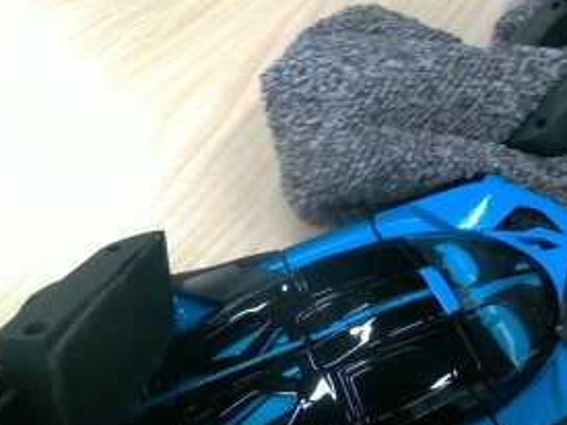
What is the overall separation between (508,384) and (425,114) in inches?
2.76

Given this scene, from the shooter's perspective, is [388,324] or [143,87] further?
[143,87]

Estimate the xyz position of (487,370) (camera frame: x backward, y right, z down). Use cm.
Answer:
(-8.2, 4.0, 3.1)

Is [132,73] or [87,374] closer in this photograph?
[87,374]

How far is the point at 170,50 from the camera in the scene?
220 millimetres

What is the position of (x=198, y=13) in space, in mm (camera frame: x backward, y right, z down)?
(-241, -43, -104)

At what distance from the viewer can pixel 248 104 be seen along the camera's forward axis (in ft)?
0.621

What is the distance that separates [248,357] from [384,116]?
0.071m

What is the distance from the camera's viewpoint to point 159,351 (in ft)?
0.271

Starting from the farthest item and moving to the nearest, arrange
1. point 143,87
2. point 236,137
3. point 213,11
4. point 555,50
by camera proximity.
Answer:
point 213,11 > point 143,87 > point 236,137 > point 555,50

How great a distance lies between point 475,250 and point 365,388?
0.139ft

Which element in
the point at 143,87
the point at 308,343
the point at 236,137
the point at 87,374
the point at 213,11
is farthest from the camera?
the point at 213,11

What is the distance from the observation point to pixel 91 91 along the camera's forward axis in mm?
202

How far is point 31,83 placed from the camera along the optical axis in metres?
0.209

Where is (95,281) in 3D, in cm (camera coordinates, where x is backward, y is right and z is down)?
(-7.1, -2.9, 1.1)

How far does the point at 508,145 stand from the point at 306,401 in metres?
0.094

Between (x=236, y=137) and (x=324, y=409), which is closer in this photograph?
(x=324, y=409)

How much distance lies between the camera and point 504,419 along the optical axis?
0.079m

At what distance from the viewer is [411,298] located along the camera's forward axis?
9.1cm

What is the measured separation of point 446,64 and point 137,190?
0.110m

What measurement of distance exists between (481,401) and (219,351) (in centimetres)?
5.0

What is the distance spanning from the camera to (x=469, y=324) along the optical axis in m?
0.086

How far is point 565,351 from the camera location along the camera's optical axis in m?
0.079
